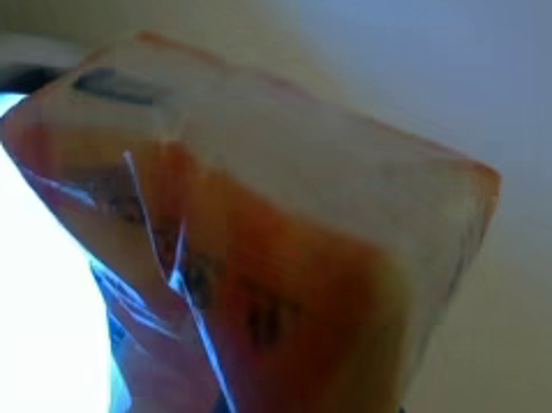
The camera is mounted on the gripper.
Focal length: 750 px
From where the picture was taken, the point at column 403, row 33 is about 0.177 metres away.
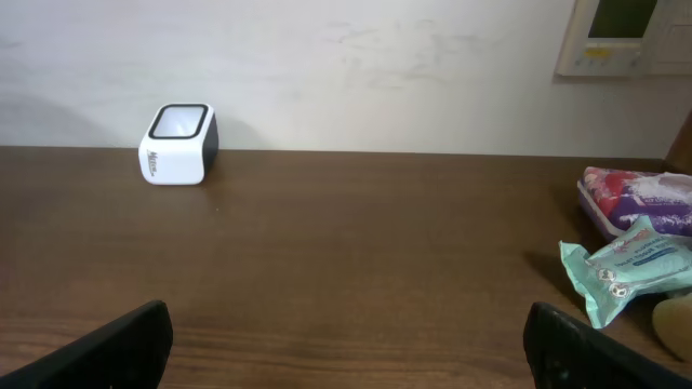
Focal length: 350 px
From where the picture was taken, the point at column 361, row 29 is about 0.532 metres away.
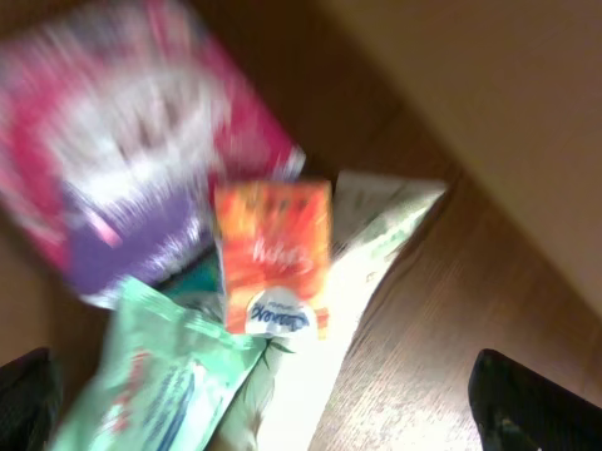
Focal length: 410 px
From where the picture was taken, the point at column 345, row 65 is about 0.305 metres away.
